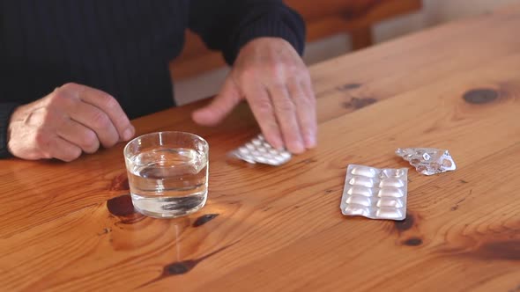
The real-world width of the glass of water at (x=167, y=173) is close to 0.08 metres.
